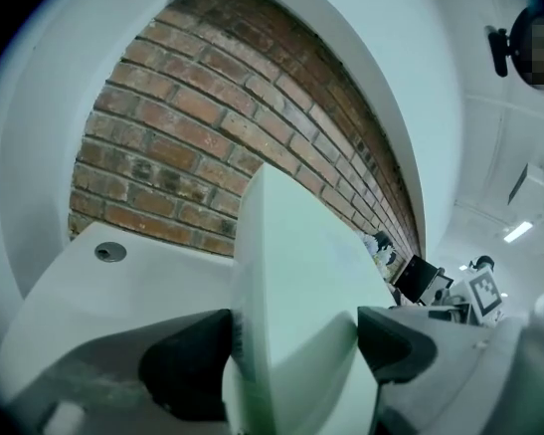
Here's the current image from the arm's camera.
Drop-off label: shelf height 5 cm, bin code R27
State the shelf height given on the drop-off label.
5 cm
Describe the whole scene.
A gripper with dark fingers is at a pale, box-like object above a white surface. Behind it is a reddish-brown brick wall framed by a white curved edge. On the right are some dark and white items, including a square black-and-white marker, with a bright light above.
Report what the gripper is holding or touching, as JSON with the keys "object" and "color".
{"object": "box-like item", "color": "white"}
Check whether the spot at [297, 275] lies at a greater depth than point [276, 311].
yes
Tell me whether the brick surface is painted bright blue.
No, it isn't blue.
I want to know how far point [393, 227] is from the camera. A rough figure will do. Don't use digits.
eight hundred fifty-four millimetres
